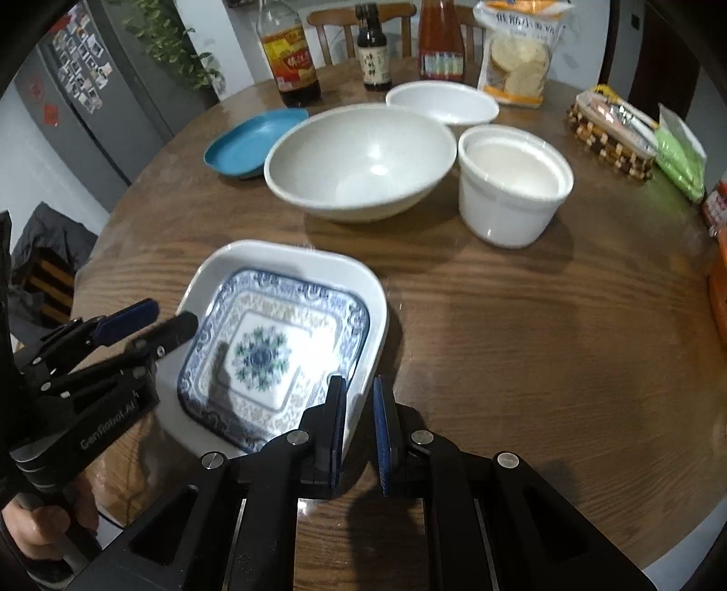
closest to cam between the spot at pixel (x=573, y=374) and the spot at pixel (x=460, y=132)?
the spot at pixel (x=573, y=374)
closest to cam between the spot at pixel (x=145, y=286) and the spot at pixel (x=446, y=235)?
the spot at pixel (x=446, y=235)
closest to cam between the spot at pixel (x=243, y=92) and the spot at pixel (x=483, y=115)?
the spot at pixel (x=483, y=115)
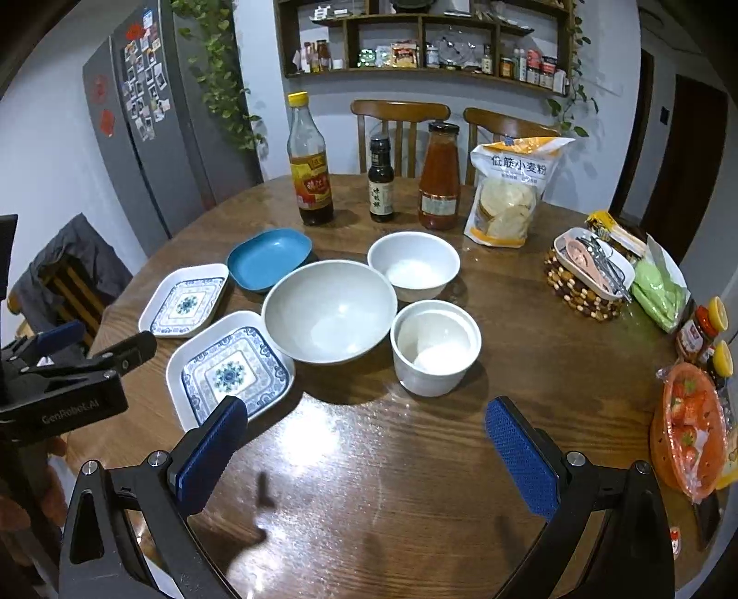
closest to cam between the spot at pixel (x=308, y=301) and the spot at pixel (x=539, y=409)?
the spot at pixel (x=539, y=409)
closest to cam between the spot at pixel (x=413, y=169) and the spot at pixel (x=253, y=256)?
the spot at pixel (x=253, y=256)
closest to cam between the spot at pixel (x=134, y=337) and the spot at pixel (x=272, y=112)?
the spot at pixel (x=134, y=337)
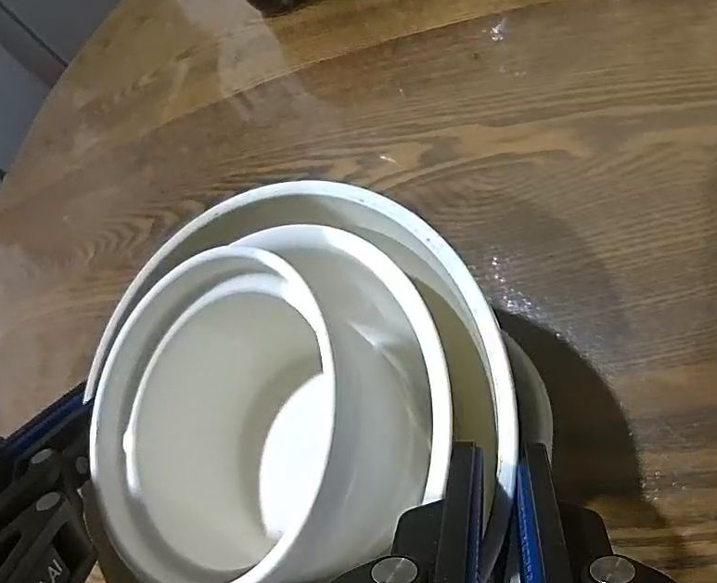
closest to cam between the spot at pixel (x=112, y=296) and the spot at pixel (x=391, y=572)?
the spot at pixel (x=391, y=572)
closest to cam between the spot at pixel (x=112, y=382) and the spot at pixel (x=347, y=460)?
the spot at pixel (x=347, y=460)
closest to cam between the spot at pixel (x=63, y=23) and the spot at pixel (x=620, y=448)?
the spot at pixel (x=620, y=448)
